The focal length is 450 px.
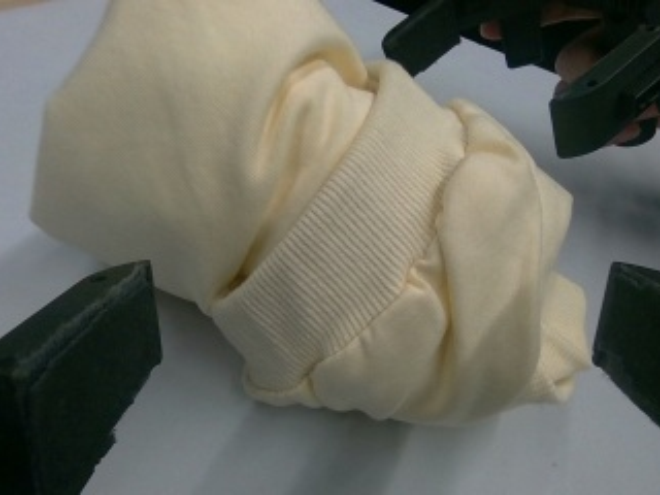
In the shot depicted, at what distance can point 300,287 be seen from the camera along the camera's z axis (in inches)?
4.18

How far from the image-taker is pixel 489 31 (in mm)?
207

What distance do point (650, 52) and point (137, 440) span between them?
187mm

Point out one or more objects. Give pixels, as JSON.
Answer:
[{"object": "ribbed band", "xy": [353, 242]}]

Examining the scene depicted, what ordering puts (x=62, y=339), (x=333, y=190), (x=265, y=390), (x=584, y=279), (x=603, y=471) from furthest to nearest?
(x=584, y=279), (x=603, y=471), (x=265, y=390), (x=333, y=190), (x=62, y=339)

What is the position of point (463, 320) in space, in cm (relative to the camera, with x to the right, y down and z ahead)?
(3.2, 1.8, 10.8)

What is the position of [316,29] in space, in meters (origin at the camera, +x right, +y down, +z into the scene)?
(-0.003, -0.054, 0.111)

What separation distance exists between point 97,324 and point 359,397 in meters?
0.071

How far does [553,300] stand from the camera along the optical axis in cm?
15.0

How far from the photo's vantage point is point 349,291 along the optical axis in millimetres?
107

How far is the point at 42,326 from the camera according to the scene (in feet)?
0.205

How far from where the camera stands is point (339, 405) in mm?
123

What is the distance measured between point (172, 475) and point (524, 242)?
11.5cm

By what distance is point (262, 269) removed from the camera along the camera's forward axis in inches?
4.11

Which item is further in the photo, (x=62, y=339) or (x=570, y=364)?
(x=570, y=364)

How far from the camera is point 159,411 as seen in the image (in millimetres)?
137

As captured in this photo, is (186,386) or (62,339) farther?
(186,386)

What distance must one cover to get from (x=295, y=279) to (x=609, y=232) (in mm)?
230
